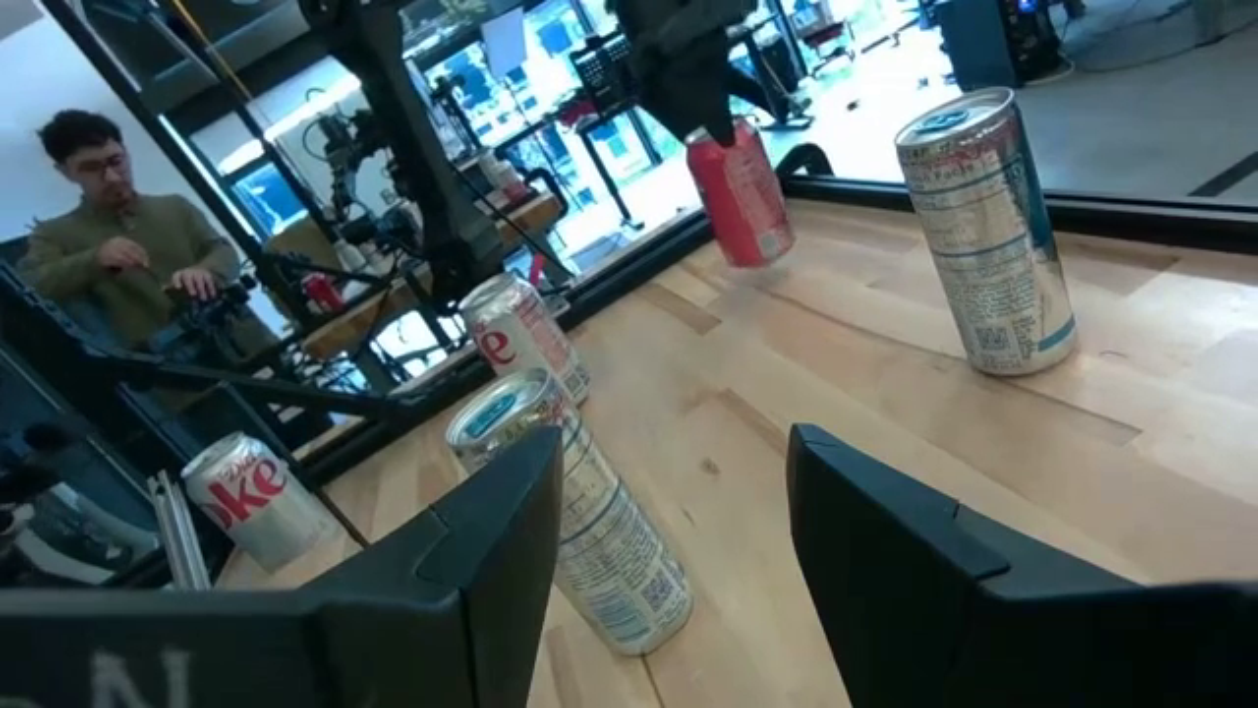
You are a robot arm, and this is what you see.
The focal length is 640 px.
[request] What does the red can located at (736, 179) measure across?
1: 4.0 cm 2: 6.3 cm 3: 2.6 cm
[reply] 2
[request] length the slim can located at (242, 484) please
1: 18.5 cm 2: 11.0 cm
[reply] 2
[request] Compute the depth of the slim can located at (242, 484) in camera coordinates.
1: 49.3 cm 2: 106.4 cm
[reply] 1
